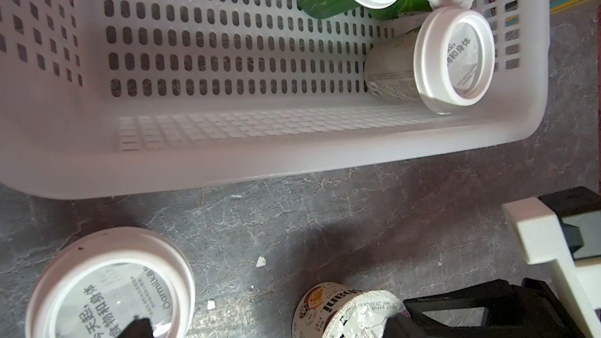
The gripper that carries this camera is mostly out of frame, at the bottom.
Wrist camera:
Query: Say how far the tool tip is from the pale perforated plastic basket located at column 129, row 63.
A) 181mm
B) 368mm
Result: A
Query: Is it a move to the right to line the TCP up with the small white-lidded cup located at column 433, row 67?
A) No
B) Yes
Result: B
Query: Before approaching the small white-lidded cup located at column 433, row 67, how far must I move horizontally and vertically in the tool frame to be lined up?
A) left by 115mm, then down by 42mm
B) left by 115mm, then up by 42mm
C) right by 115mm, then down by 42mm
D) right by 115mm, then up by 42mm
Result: D
